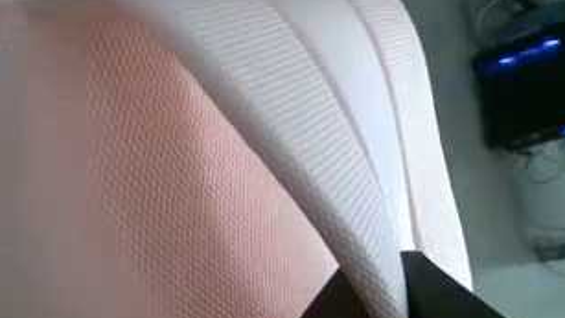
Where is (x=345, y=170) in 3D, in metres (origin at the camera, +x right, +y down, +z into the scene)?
(0.009, 0.002, 0.087)

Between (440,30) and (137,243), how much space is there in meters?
2.702

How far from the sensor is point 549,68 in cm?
258.7

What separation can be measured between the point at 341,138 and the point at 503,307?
8.569 feet

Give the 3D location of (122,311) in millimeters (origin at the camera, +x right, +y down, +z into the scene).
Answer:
(-41, 40, 157)

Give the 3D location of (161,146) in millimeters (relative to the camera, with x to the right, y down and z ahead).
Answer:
(-30, -3, 153)

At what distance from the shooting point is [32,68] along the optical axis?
0.158 m

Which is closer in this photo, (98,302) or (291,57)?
(291,57)

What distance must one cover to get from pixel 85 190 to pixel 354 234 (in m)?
0.097

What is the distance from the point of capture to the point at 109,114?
155mm

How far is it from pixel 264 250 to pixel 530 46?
2.799 metres

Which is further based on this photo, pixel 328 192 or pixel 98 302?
pixel 98 302

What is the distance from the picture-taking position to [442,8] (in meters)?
2.747

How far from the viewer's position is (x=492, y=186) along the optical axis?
2.640m

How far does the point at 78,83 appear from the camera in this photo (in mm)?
156

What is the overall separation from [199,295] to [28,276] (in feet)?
0.146

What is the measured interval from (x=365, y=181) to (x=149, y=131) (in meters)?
0.080

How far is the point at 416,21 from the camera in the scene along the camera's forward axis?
2545 mm

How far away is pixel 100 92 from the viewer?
0.508 ft

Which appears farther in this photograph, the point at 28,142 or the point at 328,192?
the point at 28,142

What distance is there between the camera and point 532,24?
275.3 centimetres
